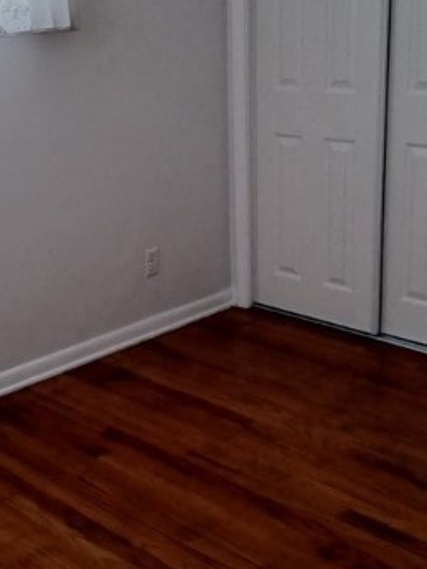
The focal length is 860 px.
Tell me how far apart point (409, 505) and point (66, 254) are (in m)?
1.52

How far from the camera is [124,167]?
3.36 metres

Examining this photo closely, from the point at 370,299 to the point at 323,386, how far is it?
20.5 inches

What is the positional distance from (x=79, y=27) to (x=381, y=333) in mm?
1685

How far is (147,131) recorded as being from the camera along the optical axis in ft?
11.2

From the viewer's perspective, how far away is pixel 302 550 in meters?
2.26

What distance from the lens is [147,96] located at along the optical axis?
3.37 metres

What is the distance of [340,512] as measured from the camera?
2.42 metres

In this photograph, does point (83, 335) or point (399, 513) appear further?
point (83, 335)

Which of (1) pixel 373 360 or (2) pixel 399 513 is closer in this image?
(2) pixel 399 513

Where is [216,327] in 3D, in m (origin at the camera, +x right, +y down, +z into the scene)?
(0.01, 0.18, 3.73)

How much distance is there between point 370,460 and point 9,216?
4.76 feet

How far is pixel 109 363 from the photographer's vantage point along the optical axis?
3.38 metres

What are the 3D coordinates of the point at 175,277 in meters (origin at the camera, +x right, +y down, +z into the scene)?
(-0.17, -0.03, 3.69)

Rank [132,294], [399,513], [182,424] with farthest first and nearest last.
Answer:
[132,294] > [182,424] > [399,513]

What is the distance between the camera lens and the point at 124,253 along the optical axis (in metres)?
3.45

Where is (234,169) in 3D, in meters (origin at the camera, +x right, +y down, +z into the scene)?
(0.09, -0.50, 3.77)

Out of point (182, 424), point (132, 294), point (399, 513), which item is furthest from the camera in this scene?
point (132, 294)

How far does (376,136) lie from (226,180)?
0.75 m

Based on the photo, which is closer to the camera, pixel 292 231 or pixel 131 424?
pixel 131 424

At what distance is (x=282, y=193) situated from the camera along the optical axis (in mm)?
3689

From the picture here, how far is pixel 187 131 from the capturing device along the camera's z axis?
141 inches

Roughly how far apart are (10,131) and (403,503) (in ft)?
5.67
